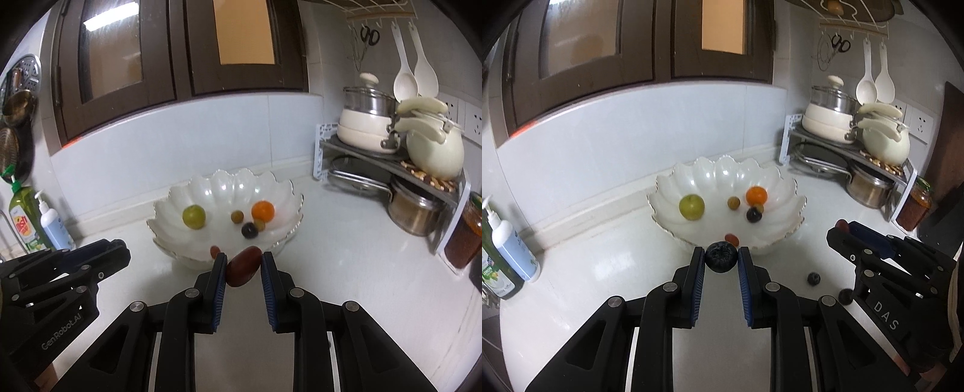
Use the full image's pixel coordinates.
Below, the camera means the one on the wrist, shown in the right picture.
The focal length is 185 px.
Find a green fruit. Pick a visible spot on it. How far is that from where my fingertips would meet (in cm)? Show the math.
Where the fingertips would meet: at (720, 252), depth: about 13.1 cm
Green fruit: at (692, 206), depth: about 32.8 cm
Forward = object depth - fingertip depth = 32.8 - 13.1 = 19.7 cm
Right of the fingertips: about -5.0 cm
Down from the fingertips: about -3.1 cm
Total distance = sqrt(forward^2 + right^2 + down^2) = sqrt(19.7^2 + (-5.0)^2 + (-3.1)^2) = 20.6 cm
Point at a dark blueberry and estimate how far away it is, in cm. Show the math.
Position in the image: (720, 260)
Edge pixels: (710, 244), (731, 268)
Size in the image = sqrt((731 - 710)^2 + (268 - 244)^2) = 32 px
Real size: about 2.1 cm
Distance from the camera = focal length * real size / size in the image = 185 * 2.1 / 32 = 12.1 cm
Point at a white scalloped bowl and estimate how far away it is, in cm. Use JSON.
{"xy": [786, 184], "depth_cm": 36.9}
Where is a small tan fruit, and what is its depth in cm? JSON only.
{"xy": [734, 202], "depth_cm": 36.9}
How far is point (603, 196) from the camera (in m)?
0.34
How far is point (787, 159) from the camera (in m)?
0.56
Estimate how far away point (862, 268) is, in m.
0.09
